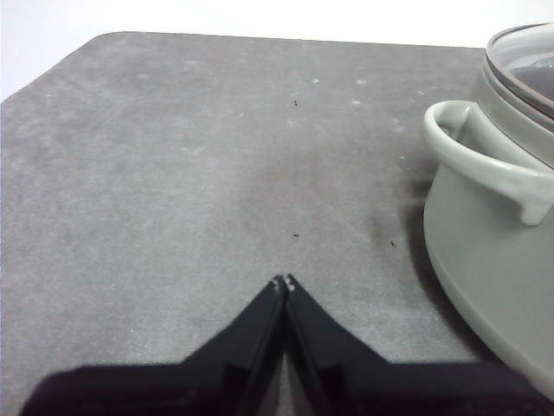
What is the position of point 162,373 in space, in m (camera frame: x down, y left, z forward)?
(0.023, 0.017, 0.056)

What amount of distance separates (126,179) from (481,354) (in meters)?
0.302

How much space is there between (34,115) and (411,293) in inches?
17.11

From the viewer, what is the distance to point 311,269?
274mm

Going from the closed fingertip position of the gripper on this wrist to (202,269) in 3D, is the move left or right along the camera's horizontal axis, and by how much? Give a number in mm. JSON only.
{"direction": "left", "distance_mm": 55}

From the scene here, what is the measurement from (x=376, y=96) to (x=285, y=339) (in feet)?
1.507

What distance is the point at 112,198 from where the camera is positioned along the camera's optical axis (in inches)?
12.89

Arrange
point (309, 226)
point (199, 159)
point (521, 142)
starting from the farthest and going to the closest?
point (199, 159), point (309, 226), point (521, 142)

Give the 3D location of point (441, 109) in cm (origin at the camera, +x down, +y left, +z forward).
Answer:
(-5.0, -8.1, 20.1)

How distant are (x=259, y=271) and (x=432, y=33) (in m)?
0.639

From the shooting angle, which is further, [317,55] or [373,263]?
[317,55]

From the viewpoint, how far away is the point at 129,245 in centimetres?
28.6

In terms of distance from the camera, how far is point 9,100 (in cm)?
47.1

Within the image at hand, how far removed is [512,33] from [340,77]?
33.8 cm

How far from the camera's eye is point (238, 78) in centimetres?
55.1

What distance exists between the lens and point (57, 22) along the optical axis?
0.709m

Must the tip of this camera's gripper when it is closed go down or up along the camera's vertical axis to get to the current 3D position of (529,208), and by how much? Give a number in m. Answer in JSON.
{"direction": "up", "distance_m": 0.027}

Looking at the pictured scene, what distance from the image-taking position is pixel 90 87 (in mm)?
506

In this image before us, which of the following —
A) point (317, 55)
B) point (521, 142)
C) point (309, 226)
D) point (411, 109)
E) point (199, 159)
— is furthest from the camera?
point (317, 55)

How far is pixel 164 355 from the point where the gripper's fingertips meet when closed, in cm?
12.3

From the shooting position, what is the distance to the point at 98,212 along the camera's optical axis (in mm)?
313

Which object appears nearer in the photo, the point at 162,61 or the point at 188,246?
the point at 188,246

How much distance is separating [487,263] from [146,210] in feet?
0.806

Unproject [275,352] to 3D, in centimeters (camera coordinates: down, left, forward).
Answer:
(4.0, 0.2, 10.8)

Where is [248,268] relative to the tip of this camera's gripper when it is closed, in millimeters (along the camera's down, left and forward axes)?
(15, 24, 140)

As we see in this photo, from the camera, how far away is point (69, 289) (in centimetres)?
25.3

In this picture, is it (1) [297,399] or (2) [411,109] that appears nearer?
(1) [297,399]
